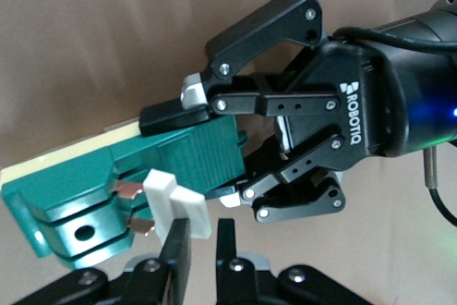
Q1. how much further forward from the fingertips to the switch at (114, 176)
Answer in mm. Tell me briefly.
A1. 8 mm more.

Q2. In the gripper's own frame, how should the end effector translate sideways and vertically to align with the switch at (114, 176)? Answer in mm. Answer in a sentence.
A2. Move the gripper 42 mm to the left and 29 mm up.

